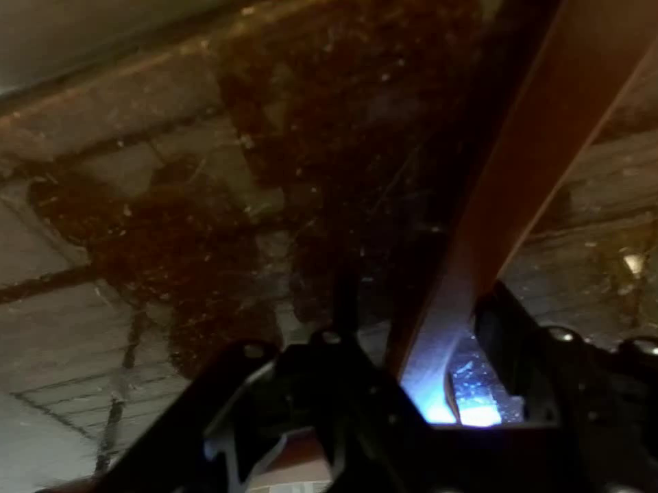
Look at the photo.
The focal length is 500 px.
> The surface at 539,318 and the surface at 456,124: which is further from the camera?
the surface at 539,318
> Give me the direct distance from the surface at 456,124 to the surface at 539,318. Use mm.
100 millimeters
> closer one? the surface at 546,194 / the surface at 228,42
the surface at 228,42
> How far away does the surface at 413,202 sit from the point where this was shot in mm?
143 millimeters
